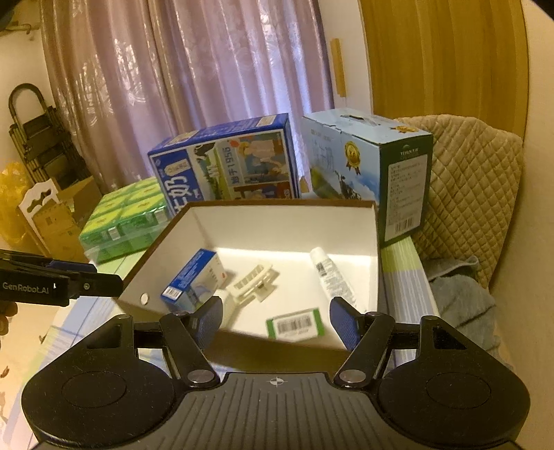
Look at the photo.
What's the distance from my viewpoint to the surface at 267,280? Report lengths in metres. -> 0.44 metres.
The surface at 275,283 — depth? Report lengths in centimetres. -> 44 centimetres.
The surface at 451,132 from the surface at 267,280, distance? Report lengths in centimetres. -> 52 centimetres.
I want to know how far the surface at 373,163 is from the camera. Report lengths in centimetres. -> 36 centimetres.
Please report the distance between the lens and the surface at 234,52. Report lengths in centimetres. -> 106 centimetres.
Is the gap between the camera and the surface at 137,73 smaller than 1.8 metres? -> Yes.
